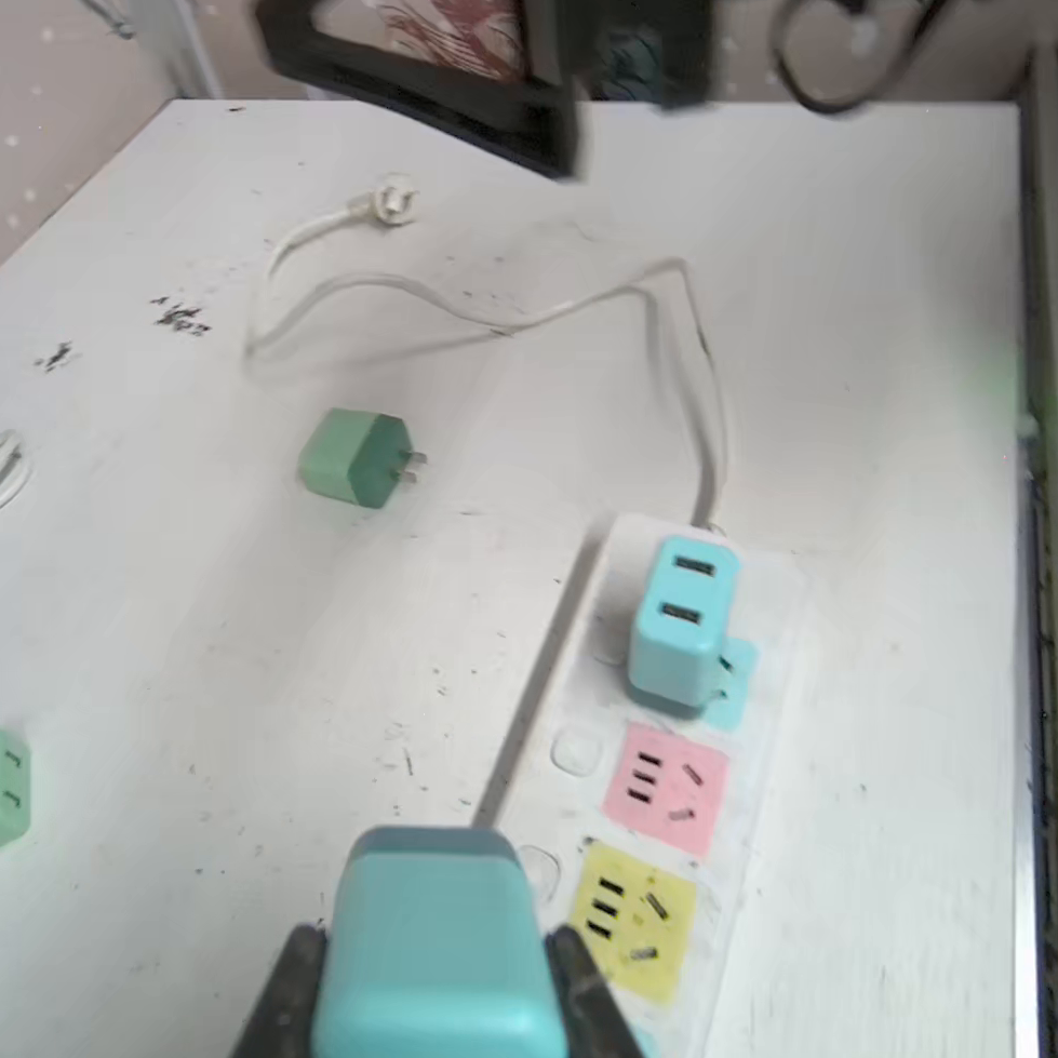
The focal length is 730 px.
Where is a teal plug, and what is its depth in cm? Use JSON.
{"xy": [438, 1032], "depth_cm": 6.9}
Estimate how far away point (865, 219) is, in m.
0.430
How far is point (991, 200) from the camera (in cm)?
41.6
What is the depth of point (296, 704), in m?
0.324
